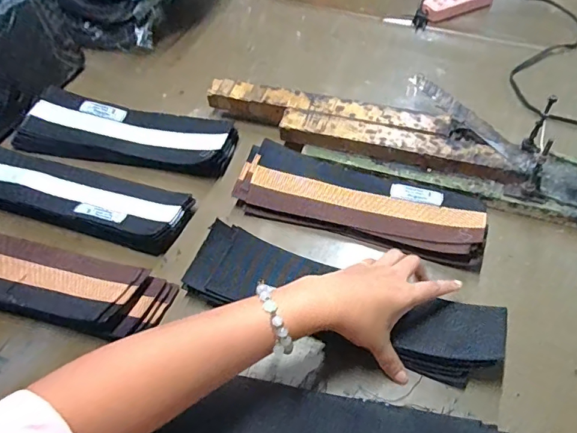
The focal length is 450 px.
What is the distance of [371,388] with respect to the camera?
40.8 centimetres

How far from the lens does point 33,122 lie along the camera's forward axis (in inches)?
26.01

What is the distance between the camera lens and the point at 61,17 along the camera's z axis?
2.375ft

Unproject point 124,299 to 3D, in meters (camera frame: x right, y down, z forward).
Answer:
(-0.163, 0.087, 0.474)

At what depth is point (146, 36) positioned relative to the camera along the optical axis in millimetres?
792

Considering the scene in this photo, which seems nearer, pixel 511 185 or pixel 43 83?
pixel 511 185

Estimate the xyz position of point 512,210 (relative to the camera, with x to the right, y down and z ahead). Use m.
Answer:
(0.277, -0.006, 0.527)

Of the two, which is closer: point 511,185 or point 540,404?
point 540,404

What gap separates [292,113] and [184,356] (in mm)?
387

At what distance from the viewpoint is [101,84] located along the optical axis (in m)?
0.772

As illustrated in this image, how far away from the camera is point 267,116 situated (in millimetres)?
638

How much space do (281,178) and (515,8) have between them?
689 millimetres

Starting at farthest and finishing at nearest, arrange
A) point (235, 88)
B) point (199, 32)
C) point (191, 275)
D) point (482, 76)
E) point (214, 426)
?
point (199, 32) > point (482, 76) > point (235, 88) > point (191, 275) > point (214, 426)

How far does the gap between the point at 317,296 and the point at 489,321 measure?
184mm

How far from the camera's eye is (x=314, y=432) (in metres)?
0.376

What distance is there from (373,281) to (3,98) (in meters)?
0.559

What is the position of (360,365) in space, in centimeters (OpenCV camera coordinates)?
(7.3, 14.8, 42.3)

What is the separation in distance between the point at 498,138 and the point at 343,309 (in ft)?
1.148

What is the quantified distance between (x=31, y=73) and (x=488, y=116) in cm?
64.3

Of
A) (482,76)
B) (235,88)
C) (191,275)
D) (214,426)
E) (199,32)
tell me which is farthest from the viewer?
(199,32)

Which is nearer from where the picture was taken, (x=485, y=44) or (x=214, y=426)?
(x=214, y=426)

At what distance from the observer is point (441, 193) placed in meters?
0.531

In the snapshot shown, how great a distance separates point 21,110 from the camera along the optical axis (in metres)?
0.690
